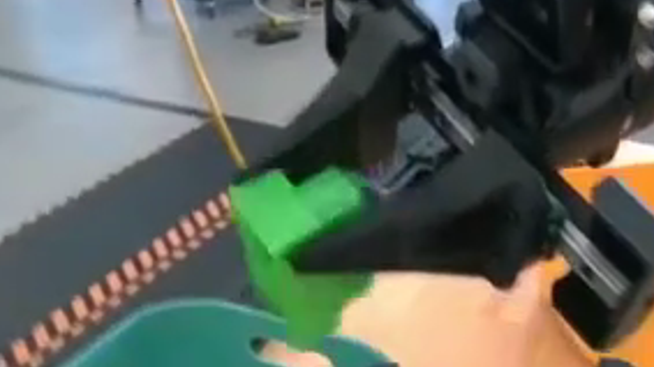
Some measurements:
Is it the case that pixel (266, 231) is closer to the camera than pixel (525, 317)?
yes

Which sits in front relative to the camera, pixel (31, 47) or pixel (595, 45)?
pixel (595, 45)

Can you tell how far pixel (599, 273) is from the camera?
0.224 meters

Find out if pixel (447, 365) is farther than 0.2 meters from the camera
yes

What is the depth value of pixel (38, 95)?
3.345 meters

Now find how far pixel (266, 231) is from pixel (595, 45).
0.117 meters

